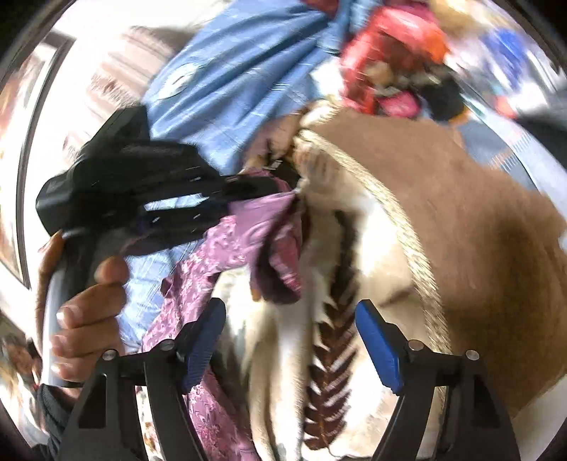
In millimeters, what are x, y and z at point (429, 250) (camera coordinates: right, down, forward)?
(111, 6, 143)

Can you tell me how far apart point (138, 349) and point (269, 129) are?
3.240 ft

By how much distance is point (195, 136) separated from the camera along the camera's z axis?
43.6cm

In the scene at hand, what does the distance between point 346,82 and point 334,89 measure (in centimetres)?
4.1

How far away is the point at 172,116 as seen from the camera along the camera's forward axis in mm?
391

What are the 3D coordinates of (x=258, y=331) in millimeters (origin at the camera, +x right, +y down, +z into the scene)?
(-35, 106, 243)

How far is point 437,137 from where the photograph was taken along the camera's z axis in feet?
0.51

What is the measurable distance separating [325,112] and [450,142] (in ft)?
0.69

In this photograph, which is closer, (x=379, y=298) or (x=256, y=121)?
(x=379, y=298)

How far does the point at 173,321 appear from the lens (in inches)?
20.16

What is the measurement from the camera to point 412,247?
154 millimetres

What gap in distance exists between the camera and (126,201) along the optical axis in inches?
3.52

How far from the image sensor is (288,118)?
33.4cm

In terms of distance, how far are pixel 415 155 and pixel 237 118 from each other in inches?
15.36

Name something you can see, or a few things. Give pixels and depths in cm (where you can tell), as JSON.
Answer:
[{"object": "blanket", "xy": [354, 255], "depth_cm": 18.8}, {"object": "blue sheet", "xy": [234, 75], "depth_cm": 36.0}, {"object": "garment", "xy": [245, 245]}]

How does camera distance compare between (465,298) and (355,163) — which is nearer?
(465,298)

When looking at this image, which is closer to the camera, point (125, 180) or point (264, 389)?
point (125, 180)

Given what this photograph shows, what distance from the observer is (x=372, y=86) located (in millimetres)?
237
